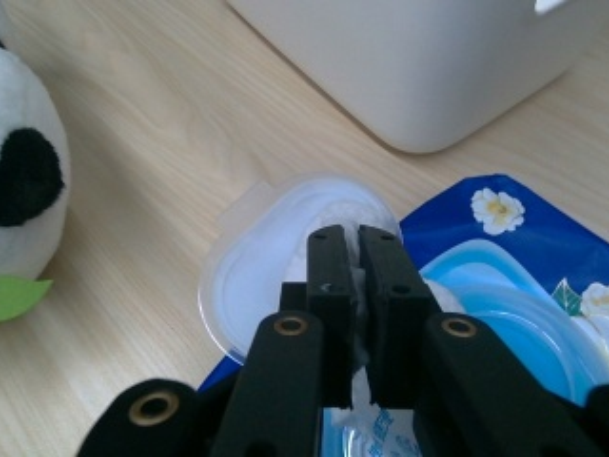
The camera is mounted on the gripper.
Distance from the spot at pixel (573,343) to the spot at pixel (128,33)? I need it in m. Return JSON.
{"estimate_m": 0.352}

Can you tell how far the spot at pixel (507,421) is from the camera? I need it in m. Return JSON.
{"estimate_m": 0.050}

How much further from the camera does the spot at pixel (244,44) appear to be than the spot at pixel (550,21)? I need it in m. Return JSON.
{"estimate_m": 0.109}

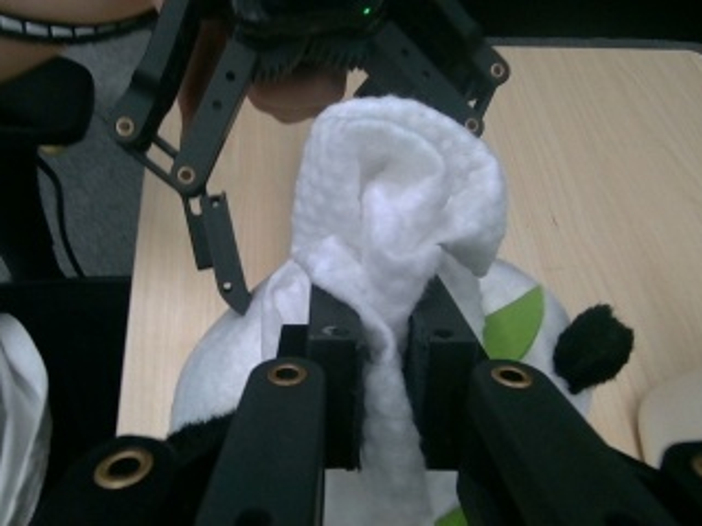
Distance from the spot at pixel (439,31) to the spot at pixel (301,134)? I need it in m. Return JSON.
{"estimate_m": 0.275}

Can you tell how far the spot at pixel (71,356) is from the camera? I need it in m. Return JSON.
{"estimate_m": 0.413}

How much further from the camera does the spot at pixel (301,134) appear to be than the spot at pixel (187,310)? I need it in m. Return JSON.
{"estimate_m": 0.092}

